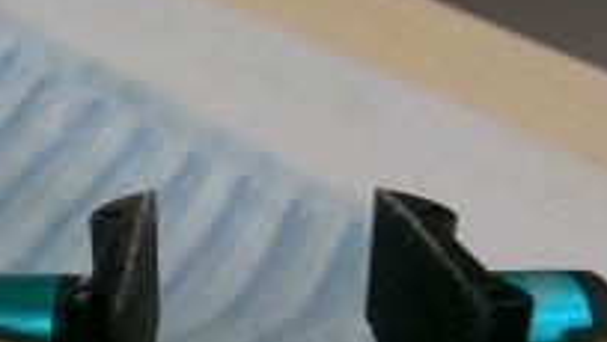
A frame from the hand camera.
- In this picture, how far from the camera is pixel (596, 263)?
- ~8.5 inches
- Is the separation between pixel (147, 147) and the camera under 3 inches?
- no
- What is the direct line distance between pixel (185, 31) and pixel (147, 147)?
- ~2.1 inches
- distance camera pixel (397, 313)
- ~3.9 inches
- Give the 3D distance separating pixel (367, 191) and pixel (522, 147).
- ~2.4 inches
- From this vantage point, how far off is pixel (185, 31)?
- ~9.2 inches
